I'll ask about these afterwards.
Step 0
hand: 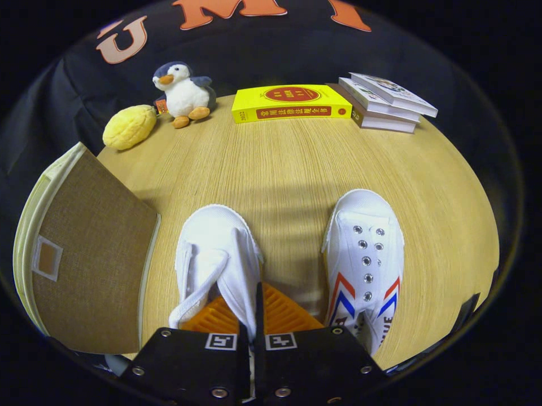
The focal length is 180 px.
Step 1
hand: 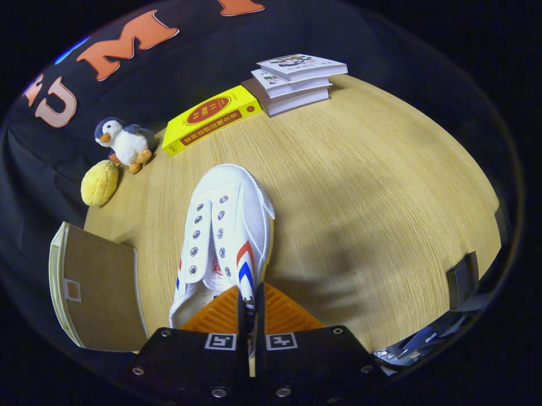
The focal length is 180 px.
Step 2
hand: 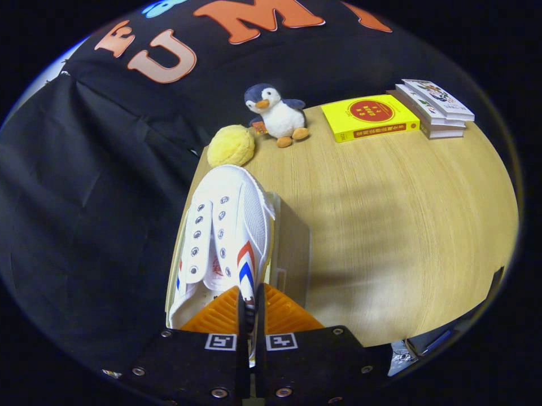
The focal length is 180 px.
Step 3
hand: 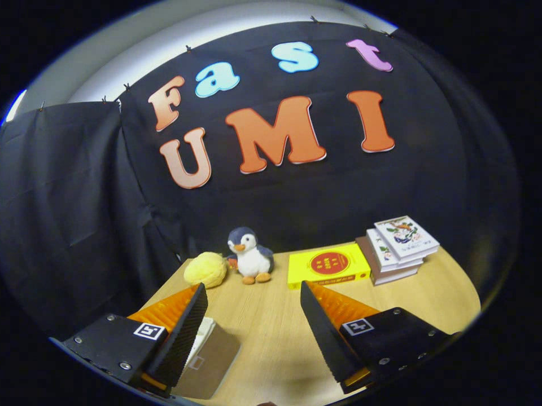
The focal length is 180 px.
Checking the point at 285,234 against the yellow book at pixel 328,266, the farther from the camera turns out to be the point at 285,234.
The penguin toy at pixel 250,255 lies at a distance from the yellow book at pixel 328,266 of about 0.261 m.
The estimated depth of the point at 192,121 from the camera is 0.766 m.
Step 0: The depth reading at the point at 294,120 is 0.354 m.
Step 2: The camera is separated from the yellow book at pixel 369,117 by 0.398 m.
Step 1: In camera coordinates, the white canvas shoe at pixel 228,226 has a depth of 0.149 m.
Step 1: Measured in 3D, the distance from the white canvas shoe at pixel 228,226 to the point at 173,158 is 0.350 m.
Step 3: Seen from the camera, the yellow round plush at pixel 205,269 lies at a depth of 0.568 m.
